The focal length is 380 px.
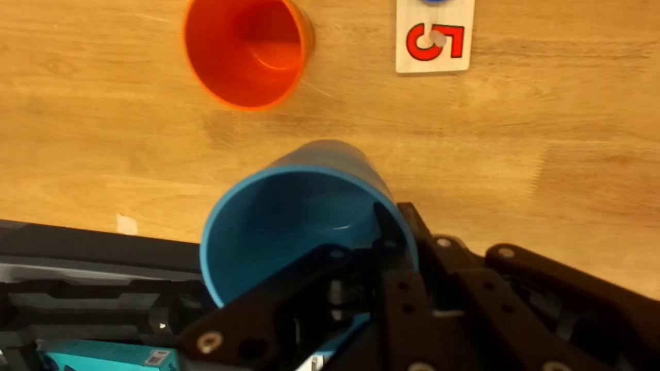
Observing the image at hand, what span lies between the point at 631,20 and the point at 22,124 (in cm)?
53.7

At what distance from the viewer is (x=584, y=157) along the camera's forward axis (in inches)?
12.18

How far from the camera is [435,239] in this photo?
0.134 m

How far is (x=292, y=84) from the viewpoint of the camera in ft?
0.822

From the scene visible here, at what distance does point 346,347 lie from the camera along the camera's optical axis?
0.283 feet

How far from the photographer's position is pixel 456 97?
305mm

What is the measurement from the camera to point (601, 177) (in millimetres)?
314

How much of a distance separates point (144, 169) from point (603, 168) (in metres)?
0.418

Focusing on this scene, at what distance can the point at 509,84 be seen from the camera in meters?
0.295

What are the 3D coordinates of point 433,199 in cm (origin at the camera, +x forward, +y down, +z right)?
(34.6, 1.2, 9.4)

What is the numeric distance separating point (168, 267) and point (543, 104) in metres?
0.390

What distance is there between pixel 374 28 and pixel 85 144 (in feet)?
0.997

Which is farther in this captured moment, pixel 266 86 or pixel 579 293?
pixel 266 86

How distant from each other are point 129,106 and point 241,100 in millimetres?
158

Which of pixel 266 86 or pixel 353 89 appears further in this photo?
pixel 353 89

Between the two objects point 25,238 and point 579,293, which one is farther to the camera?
point 25,238

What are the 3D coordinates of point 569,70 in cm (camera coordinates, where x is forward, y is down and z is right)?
(28.4, -8.8, 17.9)

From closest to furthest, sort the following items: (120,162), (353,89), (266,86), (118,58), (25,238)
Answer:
(266,86) → (353,89) → (118,58) → (120,162) → (25,238)

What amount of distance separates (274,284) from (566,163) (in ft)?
0.989

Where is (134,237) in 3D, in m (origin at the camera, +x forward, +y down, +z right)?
(0.426, 0.057, -0.222)

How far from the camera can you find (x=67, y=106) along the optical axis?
0.365 metres

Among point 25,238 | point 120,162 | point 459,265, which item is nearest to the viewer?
point 459,265

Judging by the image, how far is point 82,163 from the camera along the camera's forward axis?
0.391 m
